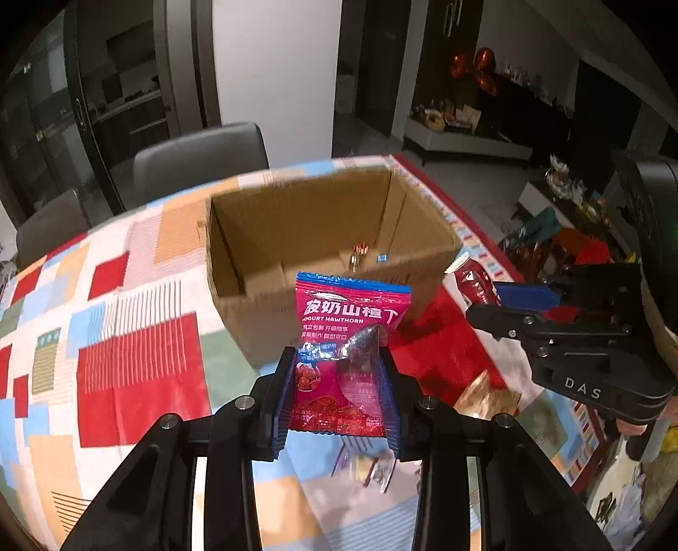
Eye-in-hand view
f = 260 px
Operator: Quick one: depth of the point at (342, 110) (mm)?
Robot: The point at (342, 110) sits about 2896 millimeters away.
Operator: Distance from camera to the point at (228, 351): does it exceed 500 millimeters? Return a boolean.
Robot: False
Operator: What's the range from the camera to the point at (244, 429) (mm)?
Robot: Somewhere near 66 millimeters.
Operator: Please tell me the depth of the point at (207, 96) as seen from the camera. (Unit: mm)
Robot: I'd say 863 millimeters.
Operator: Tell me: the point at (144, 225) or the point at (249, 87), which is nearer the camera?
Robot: The nearer one is the point at (144, 225).
